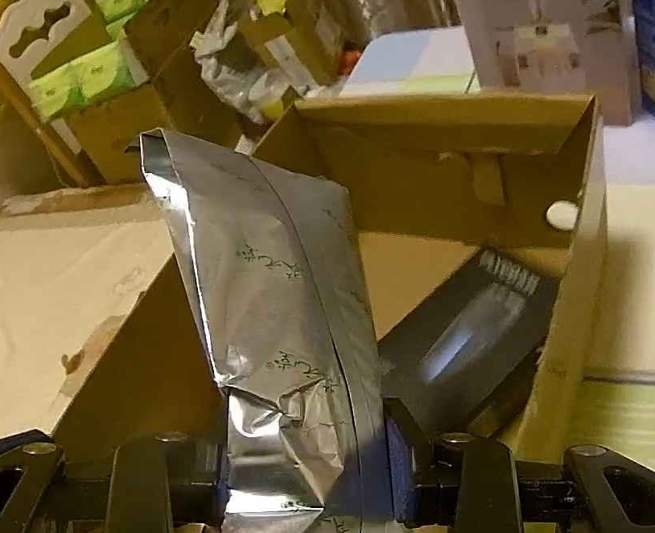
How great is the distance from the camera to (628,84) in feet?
1.439

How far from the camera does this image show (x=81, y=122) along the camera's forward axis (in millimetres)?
1156

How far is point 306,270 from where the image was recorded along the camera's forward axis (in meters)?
0.128

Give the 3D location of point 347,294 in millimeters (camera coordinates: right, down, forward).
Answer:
(4, 6, 131)

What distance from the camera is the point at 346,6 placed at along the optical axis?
5.393ft

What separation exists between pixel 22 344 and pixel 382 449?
1112 millimetres

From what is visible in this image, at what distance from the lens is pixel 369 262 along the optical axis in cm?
46.1

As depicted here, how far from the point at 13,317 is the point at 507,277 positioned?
3.550ft

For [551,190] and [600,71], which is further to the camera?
[600,71]

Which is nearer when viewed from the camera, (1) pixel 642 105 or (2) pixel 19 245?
(1) pixel 642 105

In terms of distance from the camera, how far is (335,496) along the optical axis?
10.4 centimetres

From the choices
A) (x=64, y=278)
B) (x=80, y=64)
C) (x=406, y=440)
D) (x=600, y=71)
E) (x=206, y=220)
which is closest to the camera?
(x=406, y=440)

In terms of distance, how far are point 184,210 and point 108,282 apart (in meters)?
1.012

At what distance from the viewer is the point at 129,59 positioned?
3.349ft

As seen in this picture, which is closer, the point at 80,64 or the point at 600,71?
the point at 600,71

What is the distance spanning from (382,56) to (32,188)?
1.249 m

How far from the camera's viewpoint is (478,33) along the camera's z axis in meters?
0.460

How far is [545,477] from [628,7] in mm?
443

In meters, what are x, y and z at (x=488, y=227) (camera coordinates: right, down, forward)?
(0.114, -0.028, 0.417)

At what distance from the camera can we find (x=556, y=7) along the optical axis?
41.0cm

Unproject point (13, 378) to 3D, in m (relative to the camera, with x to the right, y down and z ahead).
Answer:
(-0.575, 0.206, 0.986)

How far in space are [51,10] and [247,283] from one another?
149.2cm

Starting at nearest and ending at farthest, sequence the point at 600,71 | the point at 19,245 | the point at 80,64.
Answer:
1. the point at 600,71
2. the point at 80,64
3. the point at 19,245
